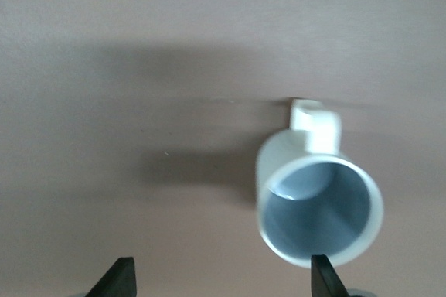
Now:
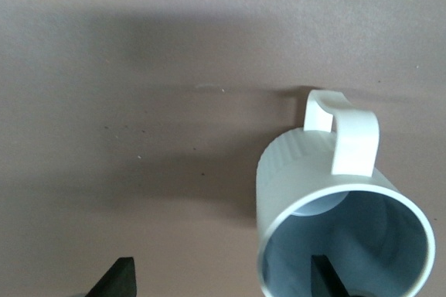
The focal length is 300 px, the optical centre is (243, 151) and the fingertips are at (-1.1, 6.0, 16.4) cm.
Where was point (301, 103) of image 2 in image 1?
[288, 109]
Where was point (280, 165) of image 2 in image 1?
[274, 152]
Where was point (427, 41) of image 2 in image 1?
[382, 64]
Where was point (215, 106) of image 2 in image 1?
[224, 113]
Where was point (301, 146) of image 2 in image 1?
[288, 139]
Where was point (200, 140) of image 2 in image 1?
[213, 139]
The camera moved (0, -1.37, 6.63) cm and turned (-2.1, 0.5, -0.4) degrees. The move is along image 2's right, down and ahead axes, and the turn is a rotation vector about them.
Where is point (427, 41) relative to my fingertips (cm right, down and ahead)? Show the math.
Match in image 1: (382, 64)
Lens distortion: small
With the camera's turn undone = (382, 64) rotated by (2.1, -0.5, 0.4) degrees = (381, 53)
Shift in x = 381 - 427 = -46 px
Pixels from centre = 381 - 243 = 138 px
Depth = (focal length * move right - pixels from centre * move ahead) / shift = (300 * 0 - 138 * 6.63) / (-46) = (0 - 914.94) / (-46) = -914.94 / (-46) = 19.9 cm
Right of the camera = (x - centre x) * depth / focal length = (427 - 243) * 19.9 / 300 = 12.2 cm
Down from the camera = (y - centre y) * depth / focal length = (41 - 151) * 19.9 / 300 = -7.3 cm
Offset = (right, down, depth) - fingertips = (12.2, -7.3, 19.9) - (-1.1, 6.0, 16.4) = (13.3, -13.3, 3.5) cm
Is that point where the fingertips would close? no
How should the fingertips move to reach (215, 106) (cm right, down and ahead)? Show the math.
Match in image 1: (224, 113)
Lens distortion: small
With the camera's turn undone = (224, 113) rotated by (2.1, -0.5, 0.4) degrees = (222, 102)
Shift in x = 222 - 215 = 7 px, too small to triangulate
Estimated depth: about 21.2 cm
Right of the camera = (x - centre x) * depth / focal length = (215 - 243) * 21.2 / 300 = -2.0 cm
Down from the camera = (y - centre y) * depth / focal length = (106 - 151) * 21.2 / 300 = -3.2 cm
Offset = (right, down, depth) - fingertips = (-2.0, -3.2, 21.2) - (-1.1, 6.0, 16.4) = (-0.9, -9.2, 4.8) cm
Is that point where the fingertips would close? no
